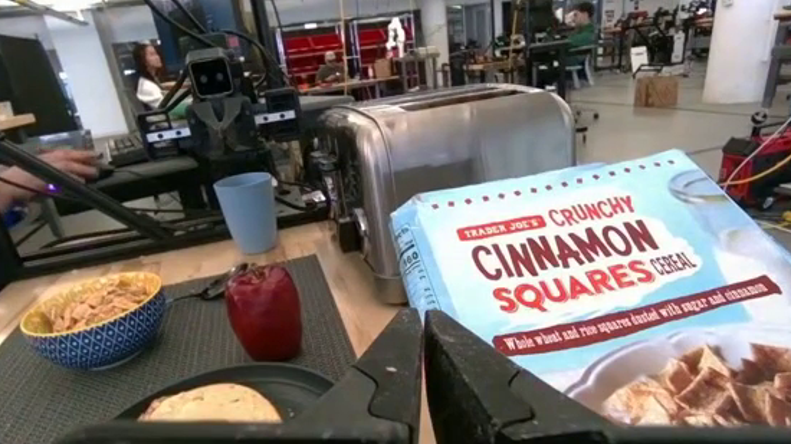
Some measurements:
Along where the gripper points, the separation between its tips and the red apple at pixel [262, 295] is 24.2 cm.
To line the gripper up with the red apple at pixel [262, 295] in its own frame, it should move 10.5 cm to the left and 11.0 cm down.
